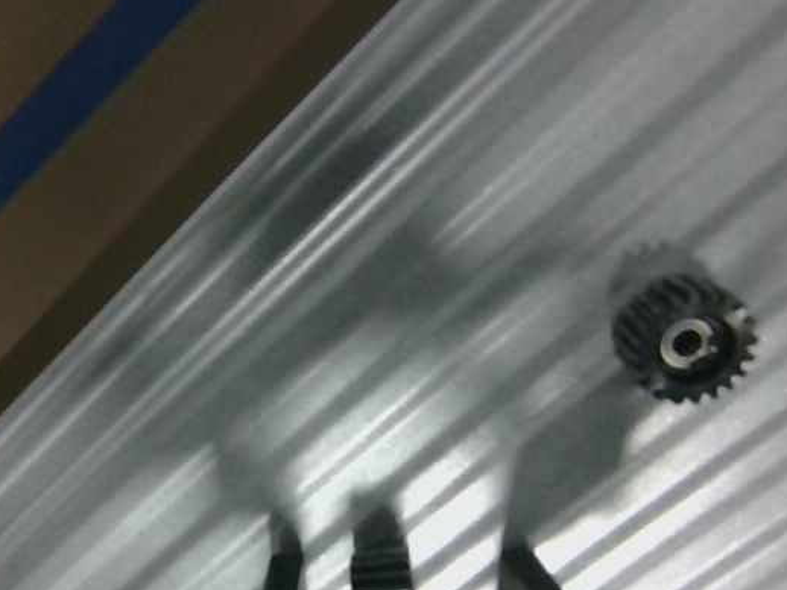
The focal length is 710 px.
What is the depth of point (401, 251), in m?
0.133
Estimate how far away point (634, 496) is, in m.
0.145
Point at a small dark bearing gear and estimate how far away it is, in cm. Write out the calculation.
Position in the image: (682, 333)
Endpoints: (639, 292), (731, 383)
Size in the image = √((731 - 639)² + (383 - 292)²) = 129 px
Real size ≈ 2.2 cm
Distance from the camera = focal length · real size / size in the image = 710 · 2.2 / 129 = 12.1 cm
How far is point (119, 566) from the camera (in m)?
0.157
